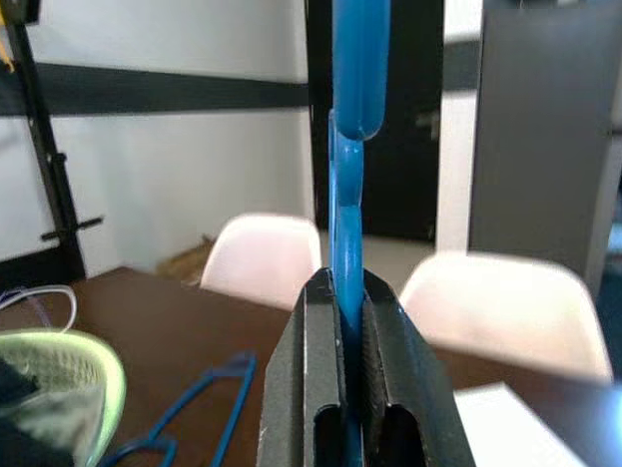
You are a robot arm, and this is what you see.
What depth would a depth sensor at the camera report for point (305, 364)? [centimetres] -> 7.1 cm
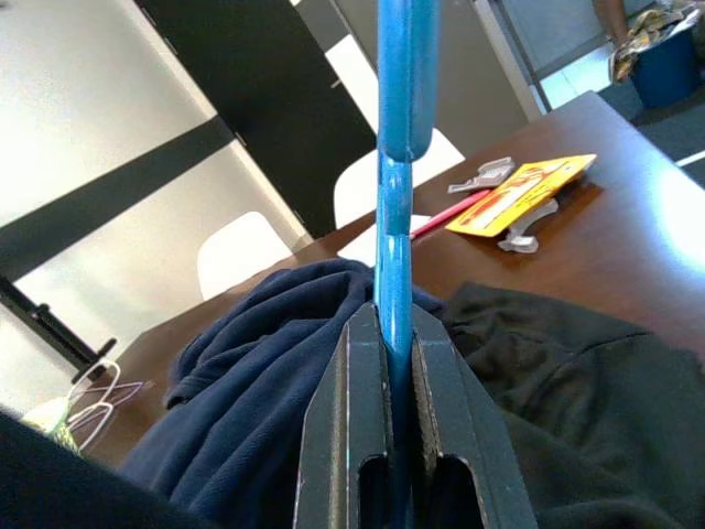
What depth would a depth sensor at the camera report for the black garment at (572, 387)? [centimetres] -> 22.6 cm
